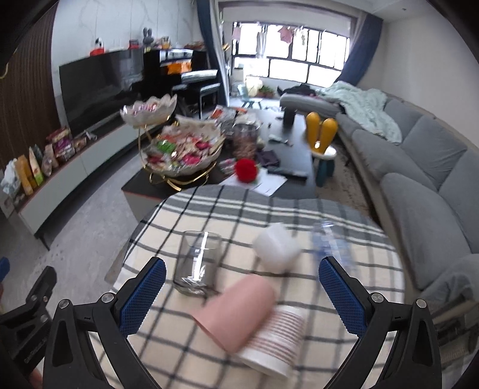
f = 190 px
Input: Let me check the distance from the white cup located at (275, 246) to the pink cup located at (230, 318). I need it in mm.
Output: 129 mm
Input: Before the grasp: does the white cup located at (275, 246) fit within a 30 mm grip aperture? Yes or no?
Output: no
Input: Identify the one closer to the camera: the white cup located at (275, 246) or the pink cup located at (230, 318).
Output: the pink cup
